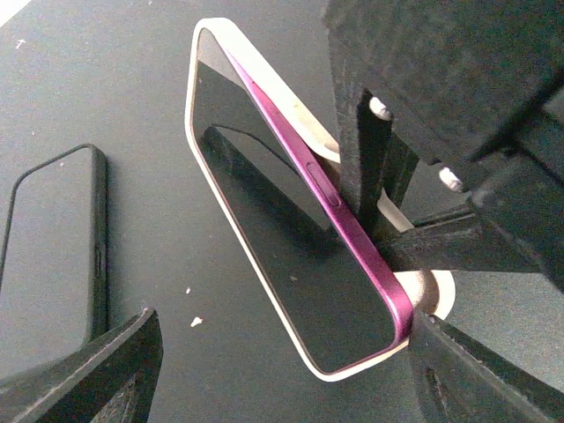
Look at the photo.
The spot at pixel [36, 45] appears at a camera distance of 36 centimeters.
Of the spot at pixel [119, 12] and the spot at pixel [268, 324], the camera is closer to the spot at pixel [268, 324].
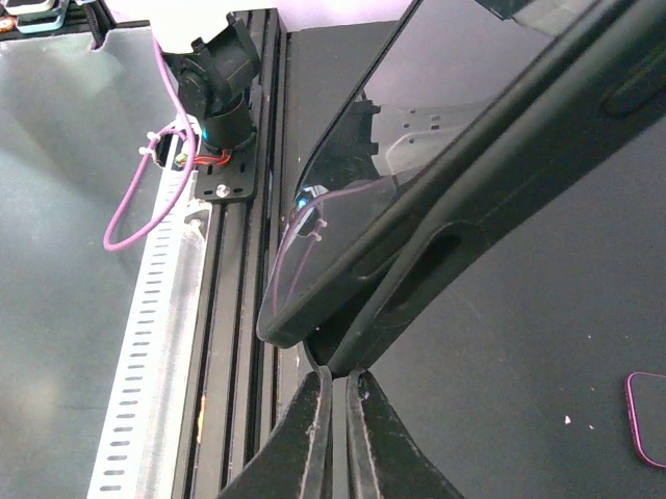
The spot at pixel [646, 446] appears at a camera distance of 31 centimeters.
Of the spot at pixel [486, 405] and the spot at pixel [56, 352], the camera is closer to the spot at pixel [486, 405].
